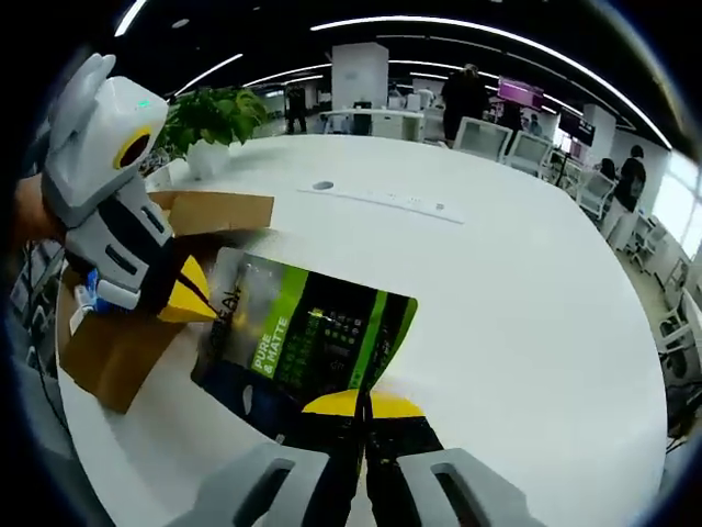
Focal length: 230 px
How far into the scene is the surface at (510, 366), counting from the camera? In mm, please.
158 millimetres.
How far back from the lens is the surface at (287, 395)? In mm, please.
131 millimetres.
How far away does the surface at (373, 88) sit from the point where this was shot? In mm, please.
3856 millimetres.
